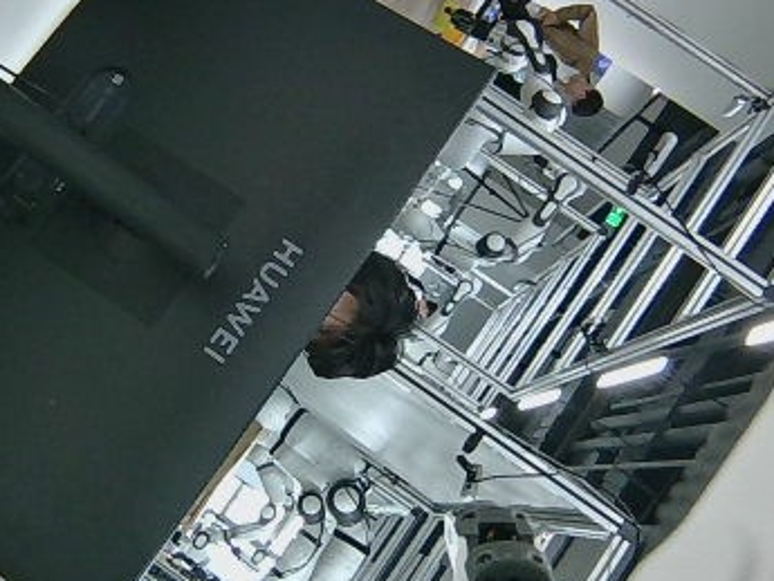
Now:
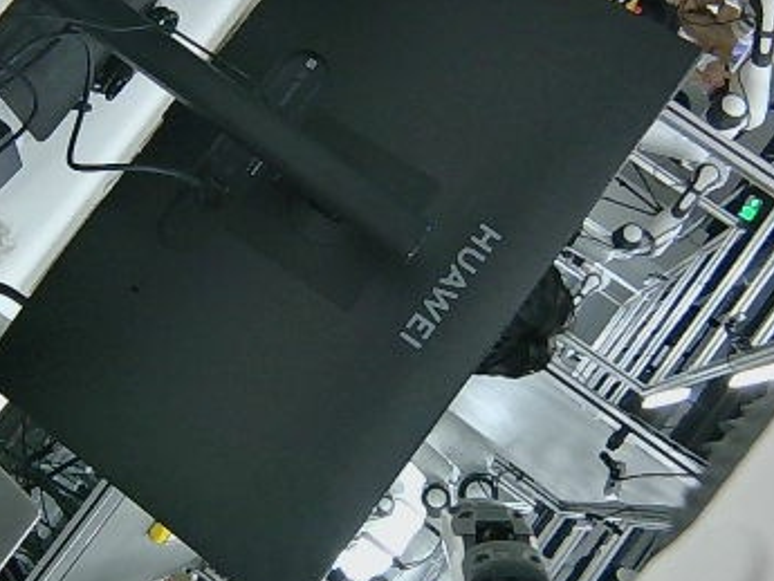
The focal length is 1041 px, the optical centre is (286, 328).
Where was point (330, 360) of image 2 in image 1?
[135, 377]
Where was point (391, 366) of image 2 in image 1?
[195, 382]
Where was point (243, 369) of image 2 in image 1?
[47, 388]
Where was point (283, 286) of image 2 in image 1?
[88, 303]
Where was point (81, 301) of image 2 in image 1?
out of view
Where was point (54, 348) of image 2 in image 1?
out of view
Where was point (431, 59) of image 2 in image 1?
[236, 77]
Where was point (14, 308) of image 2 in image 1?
out of view
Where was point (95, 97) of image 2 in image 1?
out of view
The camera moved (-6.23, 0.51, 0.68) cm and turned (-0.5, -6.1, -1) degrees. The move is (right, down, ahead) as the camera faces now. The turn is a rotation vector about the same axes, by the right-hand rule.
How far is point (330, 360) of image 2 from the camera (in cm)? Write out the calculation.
In image 1: (135, 377)
Lens distortion: small
Corrected for the turn = (135, 377) rotated by (0.5, 6.1, 1) degrees = (246, 366)
Shift in x = 246 - 330 = -84 px
Pixels from centre = 246 - 286 = -40 px
Depth = (focal length × move right - pixels from centre × move ahead) / shift = (1041 × (-6.23) - (-40) × 0.68) / (-84) = (-6485.43 - (-27.2)) / (-84) = -6458.23 / (-84) = 76.9 cm
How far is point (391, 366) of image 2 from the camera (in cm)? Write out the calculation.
In image 1: (195, 382)
Lens distortion: small
Corrected for the turn = (195, 382) rotated by (0.5, 6.1, 1) degrees = (305, 372)
Shift in x = 305 - 391 = -86 px
Pixels from centre = 305 - 286 = 19 px
Depth = (focal length × move right - pixels from centre × move ahead) / shift = (1041 × (-6.23) - 19 × 0.68) / (-86) = (-6485.43 - 12.92) / (-86) = -6498.35 / (-86) = 75.6 cm
